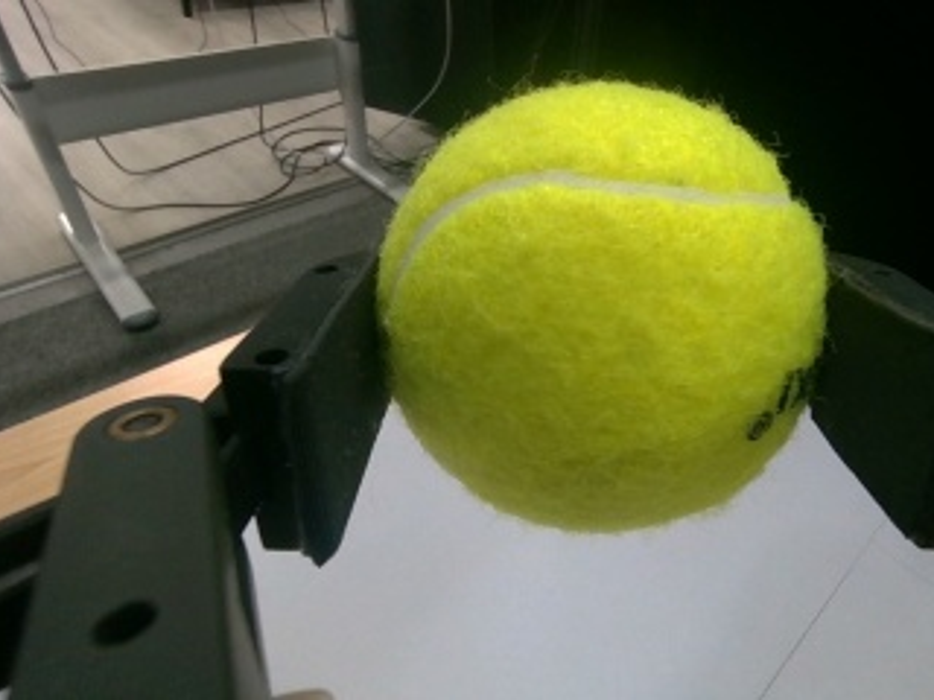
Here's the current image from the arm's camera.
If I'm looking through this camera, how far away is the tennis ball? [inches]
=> 3.2 inches
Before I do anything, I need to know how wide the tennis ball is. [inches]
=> 2.6 inches
